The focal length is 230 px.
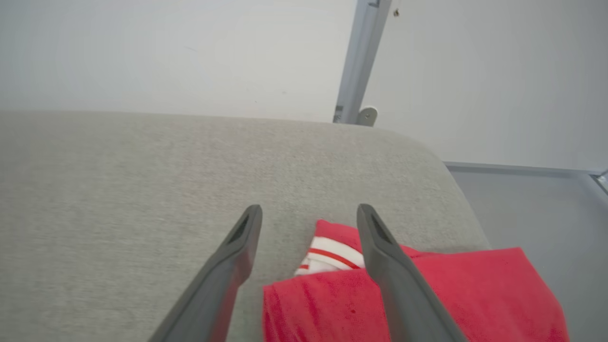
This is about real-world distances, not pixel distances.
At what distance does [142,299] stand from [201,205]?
0.08 metres

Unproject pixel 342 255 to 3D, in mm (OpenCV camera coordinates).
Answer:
(32, 68, 187)

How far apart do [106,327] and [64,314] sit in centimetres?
3.2

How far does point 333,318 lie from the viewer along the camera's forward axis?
14.8cm

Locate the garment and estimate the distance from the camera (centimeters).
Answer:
[446, 290], 17.3 centimeters

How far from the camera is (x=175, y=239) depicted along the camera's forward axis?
0.636 ft

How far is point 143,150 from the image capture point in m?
0.26

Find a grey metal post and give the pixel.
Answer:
[358,62]

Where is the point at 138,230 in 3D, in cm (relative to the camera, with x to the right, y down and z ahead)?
(-13.9, 5.0, 19.4)

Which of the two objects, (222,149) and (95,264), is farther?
(222,149)

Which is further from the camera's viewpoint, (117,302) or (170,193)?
(170,193)

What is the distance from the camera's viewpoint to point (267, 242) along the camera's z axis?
20.7cm

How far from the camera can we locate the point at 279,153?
28.6cm

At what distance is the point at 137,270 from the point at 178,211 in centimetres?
5.5

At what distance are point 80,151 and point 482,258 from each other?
0.40 metres

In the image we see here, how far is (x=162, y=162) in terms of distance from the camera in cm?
24.7

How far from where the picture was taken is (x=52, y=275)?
161 millimetres

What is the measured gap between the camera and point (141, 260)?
0.586 ft
